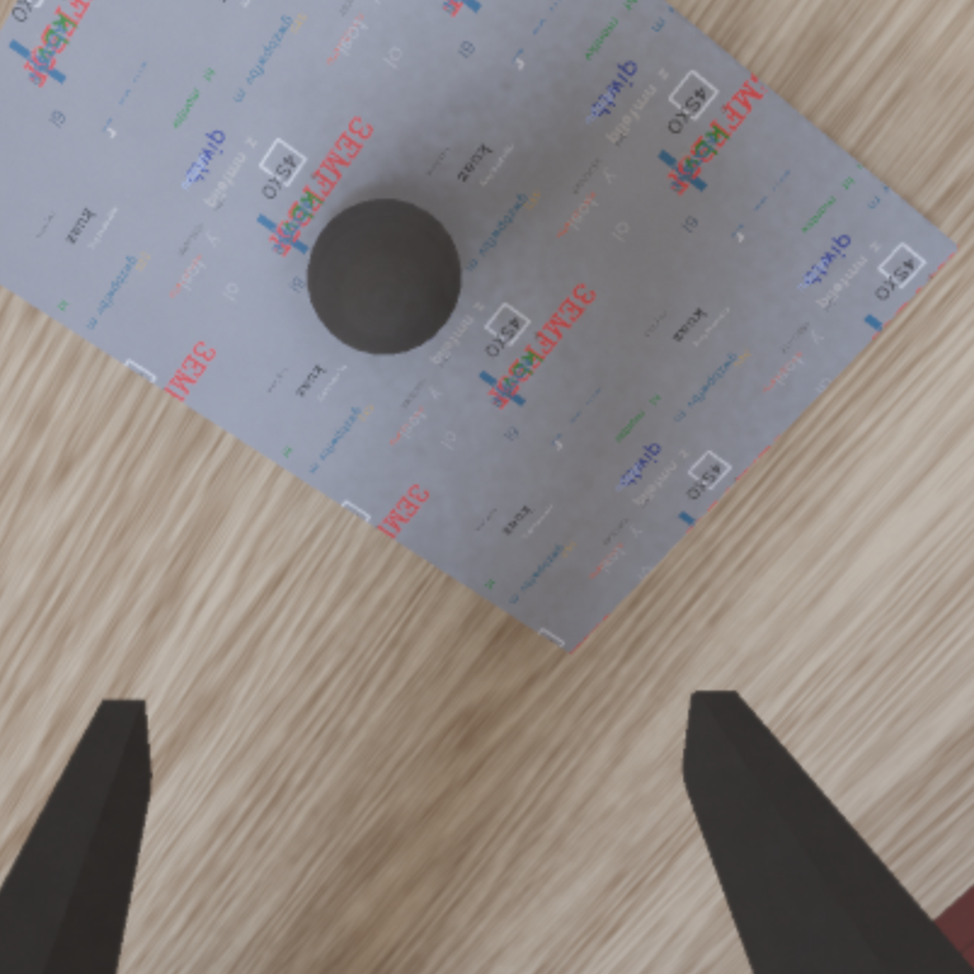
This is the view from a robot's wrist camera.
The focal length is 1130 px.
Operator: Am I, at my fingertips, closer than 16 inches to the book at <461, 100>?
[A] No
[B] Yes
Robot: B
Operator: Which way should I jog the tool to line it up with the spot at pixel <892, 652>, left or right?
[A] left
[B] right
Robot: B
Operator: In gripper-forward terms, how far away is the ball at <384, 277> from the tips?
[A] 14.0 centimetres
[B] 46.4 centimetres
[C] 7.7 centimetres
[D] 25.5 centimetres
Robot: A
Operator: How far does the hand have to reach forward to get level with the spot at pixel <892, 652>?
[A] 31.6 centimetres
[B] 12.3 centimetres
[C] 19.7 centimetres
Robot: C
